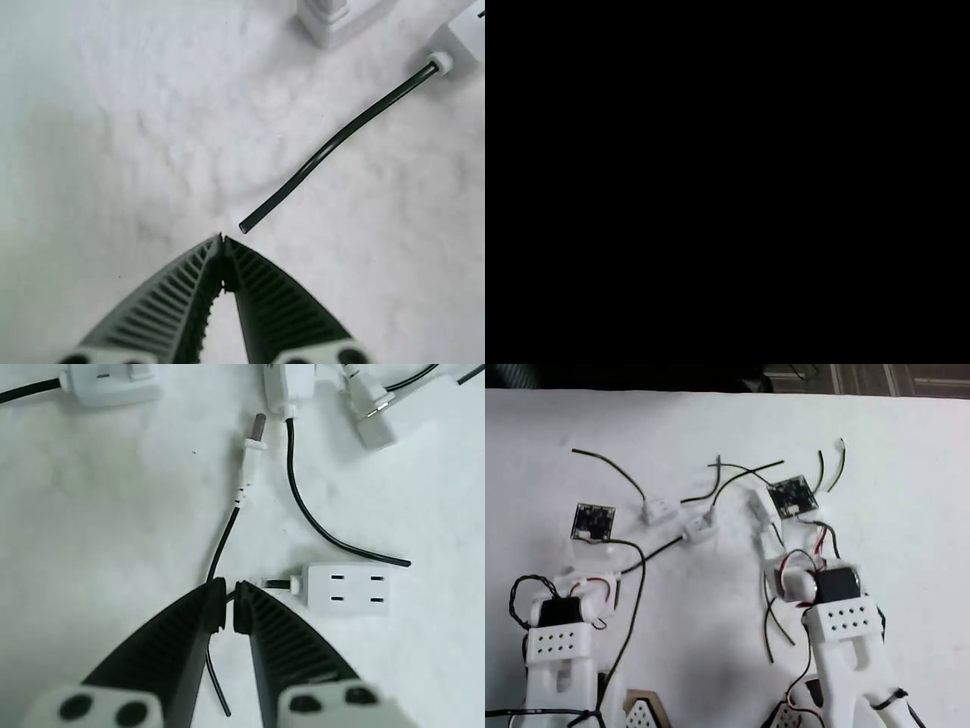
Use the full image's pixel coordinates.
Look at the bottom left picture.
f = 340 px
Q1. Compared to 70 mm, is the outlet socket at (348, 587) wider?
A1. nope

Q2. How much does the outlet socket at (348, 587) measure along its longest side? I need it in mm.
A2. roughly 54 mm

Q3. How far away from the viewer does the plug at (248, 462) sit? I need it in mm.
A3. roughly 192 mm

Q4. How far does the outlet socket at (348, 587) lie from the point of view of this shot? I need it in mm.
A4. roughly 191 mm

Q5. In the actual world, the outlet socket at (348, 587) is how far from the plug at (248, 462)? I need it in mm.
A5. roughly 89 mm

